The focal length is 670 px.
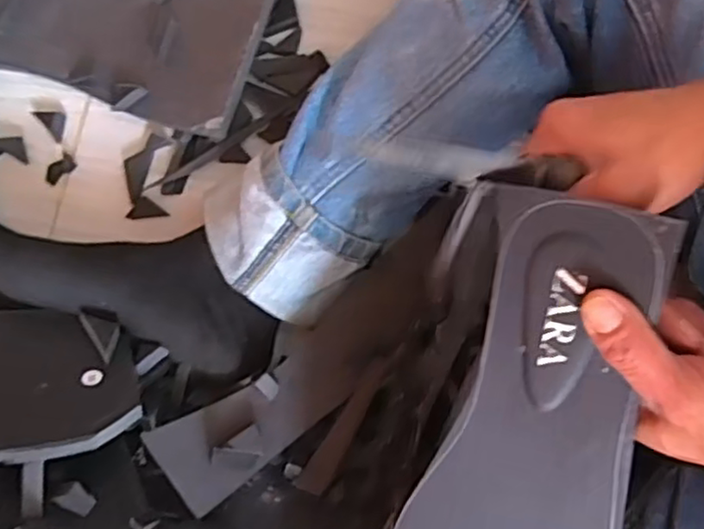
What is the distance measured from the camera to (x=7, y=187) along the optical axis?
21.30 inches

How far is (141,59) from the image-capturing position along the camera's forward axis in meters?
0.53

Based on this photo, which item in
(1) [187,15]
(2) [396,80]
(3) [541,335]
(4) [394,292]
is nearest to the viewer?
(3) [541,335]

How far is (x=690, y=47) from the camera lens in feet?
1.18

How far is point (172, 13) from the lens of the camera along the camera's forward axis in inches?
21.21

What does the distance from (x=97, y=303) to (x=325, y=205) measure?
16.3 cm

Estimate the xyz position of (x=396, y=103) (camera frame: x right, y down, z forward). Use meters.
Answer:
(0.029, -0.102, 0.423)

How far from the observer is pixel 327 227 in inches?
17.48

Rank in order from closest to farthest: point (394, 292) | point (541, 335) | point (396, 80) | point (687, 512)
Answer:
point (541, 335), point (687, 512), point (396, 80), point (394, 292)

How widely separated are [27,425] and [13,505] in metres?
0.04

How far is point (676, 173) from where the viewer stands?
0.965 feet

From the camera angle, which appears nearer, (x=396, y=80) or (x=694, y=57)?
(x=694, y=57)

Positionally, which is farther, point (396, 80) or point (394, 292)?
point (394, 292)

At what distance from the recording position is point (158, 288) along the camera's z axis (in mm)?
453

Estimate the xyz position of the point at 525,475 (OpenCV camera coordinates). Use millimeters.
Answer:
(83, 99, 310)

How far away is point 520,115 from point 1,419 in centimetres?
36.0

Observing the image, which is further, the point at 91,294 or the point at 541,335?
the point at 91,294

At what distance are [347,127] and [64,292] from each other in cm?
21.2

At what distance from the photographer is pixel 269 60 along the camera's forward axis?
538mm

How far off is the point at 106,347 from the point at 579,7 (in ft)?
1.17

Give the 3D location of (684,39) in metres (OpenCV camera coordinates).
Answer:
(0.186, -0.126, 0.358)

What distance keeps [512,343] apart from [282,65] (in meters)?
0.33

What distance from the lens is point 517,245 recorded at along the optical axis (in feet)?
0.97
